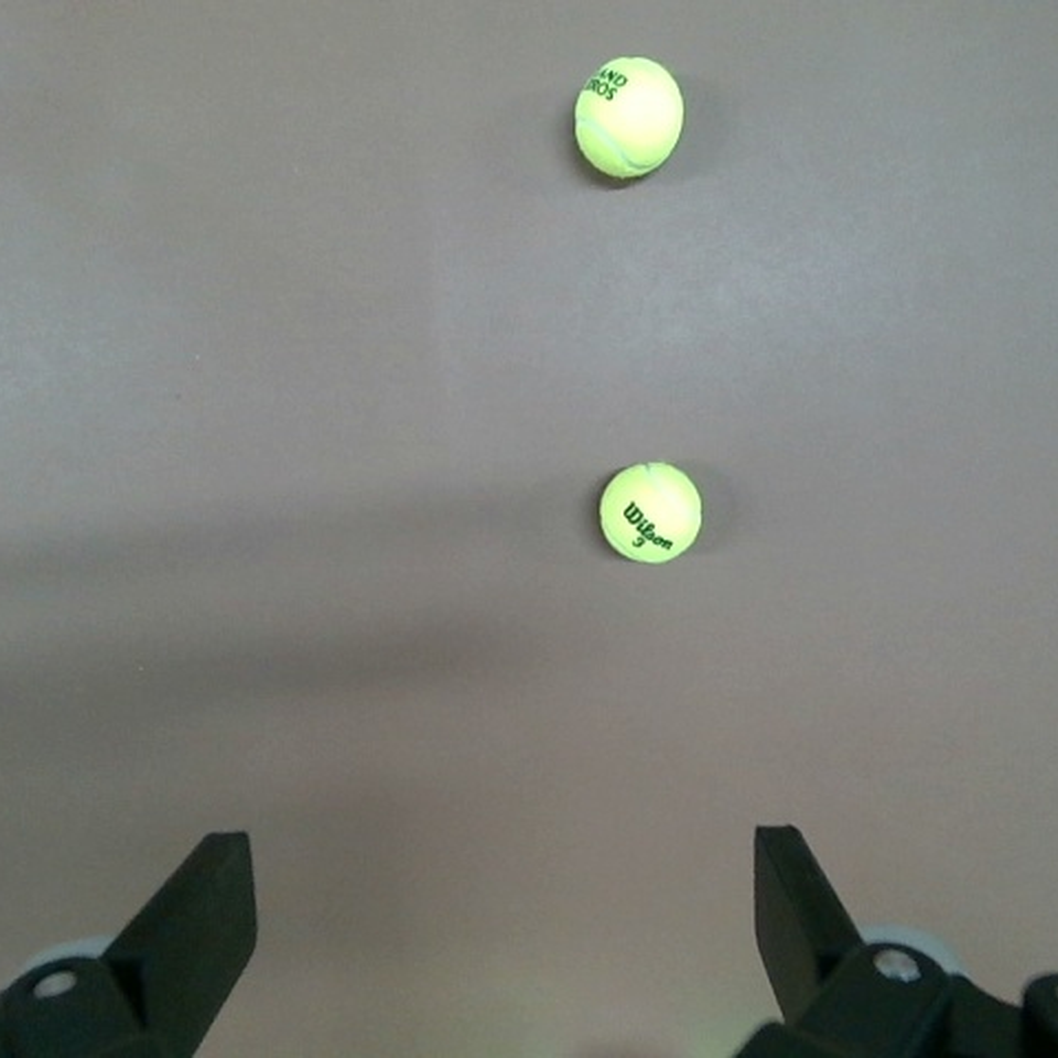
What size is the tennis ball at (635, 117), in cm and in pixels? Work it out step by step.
Physical span ≈ 6.5 cm
Edge pixels: (576, 117), (682, 117)
Span in the image = 682 - 576 = 106 px
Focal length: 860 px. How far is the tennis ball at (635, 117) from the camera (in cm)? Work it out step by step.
Depth = focal length × physical span / span in the image = 860 × 6.5 / 106 = 52.7 cm
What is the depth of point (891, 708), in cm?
64.2
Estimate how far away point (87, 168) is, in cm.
57.4
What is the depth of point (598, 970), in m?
0.689
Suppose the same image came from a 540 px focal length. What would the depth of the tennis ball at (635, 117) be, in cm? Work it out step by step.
Depth = focal length × physical span / span in the image = 540 × 6.5 / 106 = 33.1 cm
